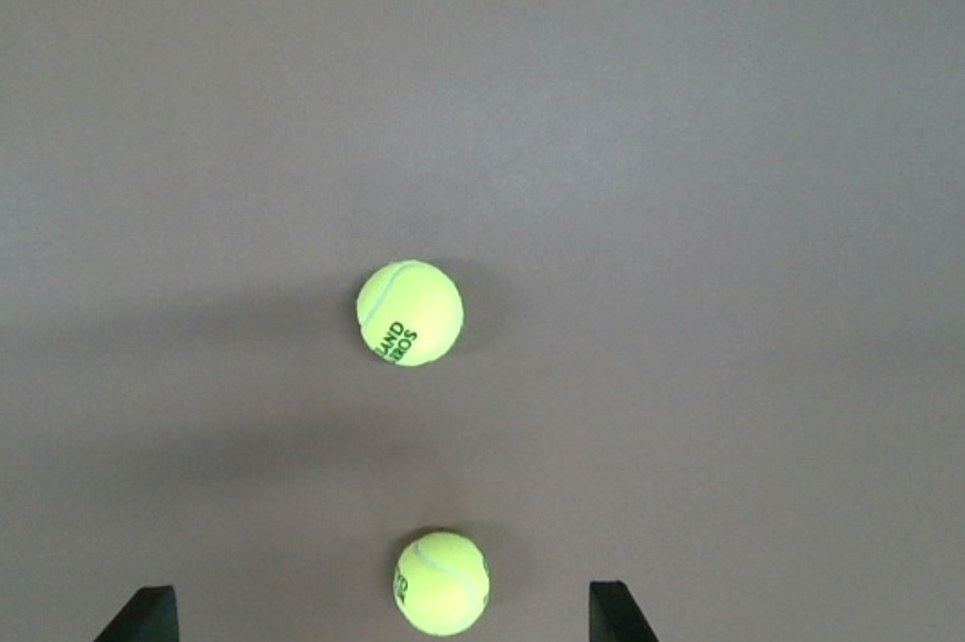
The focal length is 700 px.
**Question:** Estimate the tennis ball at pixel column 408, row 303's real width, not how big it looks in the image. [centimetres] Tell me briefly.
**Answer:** Probably around 6.6 cm.

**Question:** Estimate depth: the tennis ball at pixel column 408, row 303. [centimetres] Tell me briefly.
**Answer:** Around 42.9 cm.

